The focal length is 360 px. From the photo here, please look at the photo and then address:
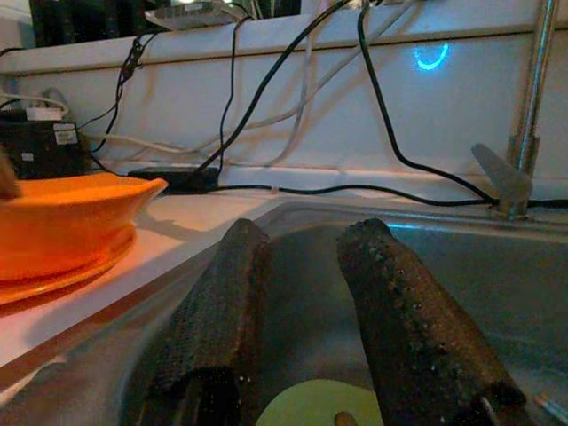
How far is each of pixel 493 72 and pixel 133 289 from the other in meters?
0.431

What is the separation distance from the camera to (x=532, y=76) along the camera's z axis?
357mm

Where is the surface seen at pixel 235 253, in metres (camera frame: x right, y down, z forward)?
(-0.010, 0.010, 0.080)

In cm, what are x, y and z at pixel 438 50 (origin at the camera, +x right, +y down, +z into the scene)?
(18.9, -19.0, 41.2)

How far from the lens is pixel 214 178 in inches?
21.43

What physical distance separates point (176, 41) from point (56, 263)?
0.410 m

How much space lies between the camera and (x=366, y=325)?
0.076m

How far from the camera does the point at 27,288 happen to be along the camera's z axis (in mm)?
226

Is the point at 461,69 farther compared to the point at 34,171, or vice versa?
the point at 34,171

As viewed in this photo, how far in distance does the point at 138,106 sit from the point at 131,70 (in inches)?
3.72

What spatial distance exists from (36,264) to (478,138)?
0.456 metres

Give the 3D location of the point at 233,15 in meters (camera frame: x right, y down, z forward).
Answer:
(-0.062, -0.266, 0.477)

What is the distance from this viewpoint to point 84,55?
602 mm

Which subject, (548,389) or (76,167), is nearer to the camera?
(548,389)

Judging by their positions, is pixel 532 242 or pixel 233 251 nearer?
pixel 233 251

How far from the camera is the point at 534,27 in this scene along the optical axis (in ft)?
1.183

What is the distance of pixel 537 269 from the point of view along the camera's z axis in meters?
0.348

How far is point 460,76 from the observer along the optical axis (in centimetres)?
40.8

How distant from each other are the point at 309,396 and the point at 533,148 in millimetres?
347

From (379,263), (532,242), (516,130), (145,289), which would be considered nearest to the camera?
(379,263)

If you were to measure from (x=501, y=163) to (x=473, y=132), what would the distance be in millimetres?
82

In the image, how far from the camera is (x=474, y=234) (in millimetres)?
366

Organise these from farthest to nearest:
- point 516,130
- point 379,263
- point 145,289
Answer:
1. point 516,130
2. point 145,289
3. point 379,263
